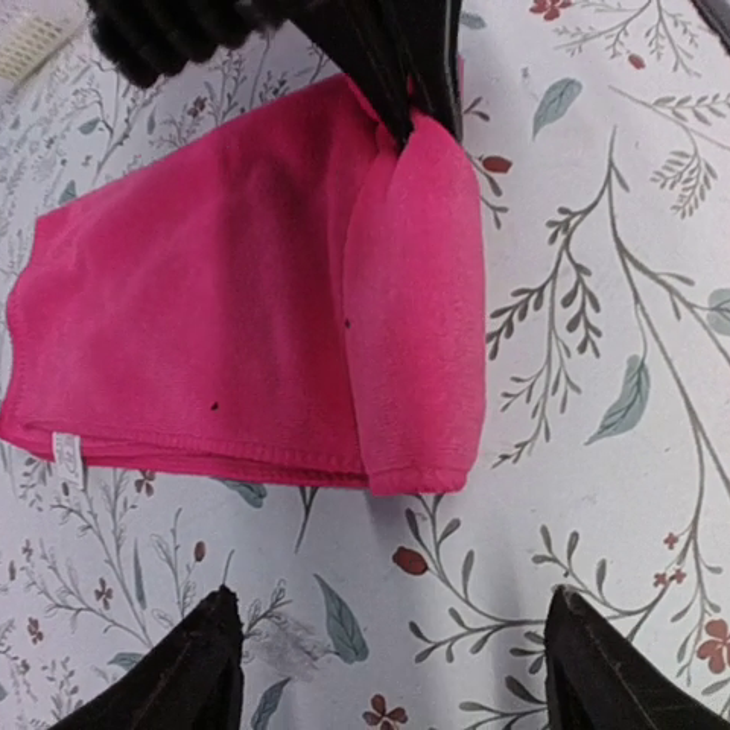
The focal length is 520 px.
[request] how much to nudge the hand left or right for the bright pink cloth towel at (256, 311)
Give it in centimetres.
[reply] Probably 4.9 cm left.
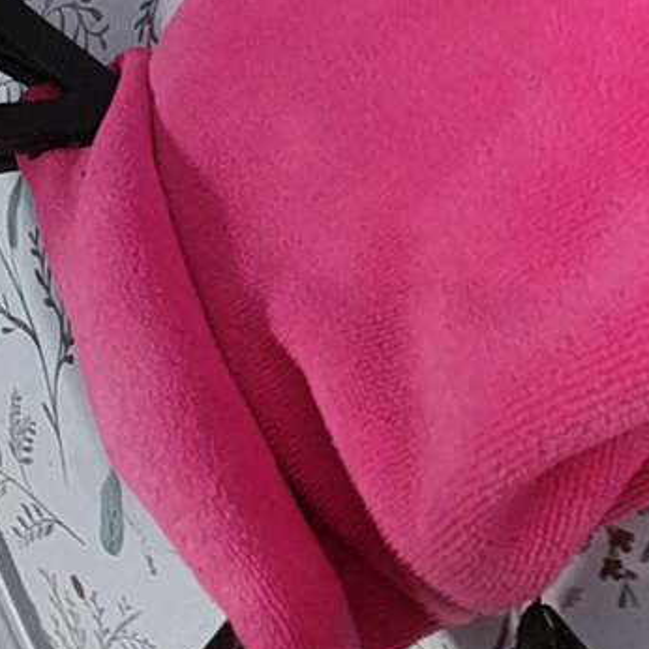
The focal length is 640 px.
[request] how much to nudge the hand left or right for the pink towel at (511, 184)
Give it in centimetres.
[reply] Probably 1.8 cm right.
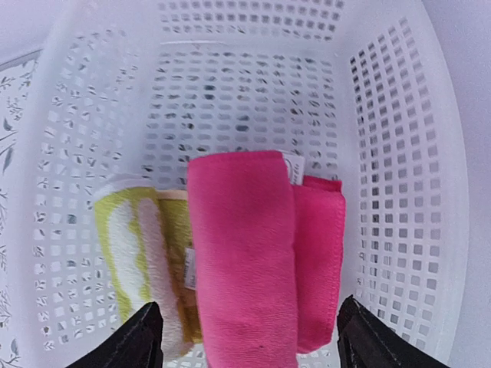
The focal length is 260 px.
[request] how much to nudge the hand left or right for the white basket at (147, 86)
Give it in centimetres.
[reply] Probably 9.2 cm left.
